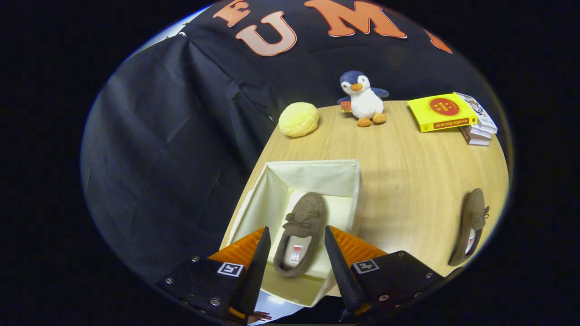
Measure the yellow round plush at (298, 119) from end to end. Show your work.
Physical size ≈ 15.1 cm
Opposite edges: (278, 119), (318, 119)
Apparent size = 318 − 278 = 40 px
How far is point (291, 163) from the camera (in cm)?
29.6
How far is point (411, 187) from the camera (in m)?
0.285
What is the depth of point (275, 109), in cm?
93.0
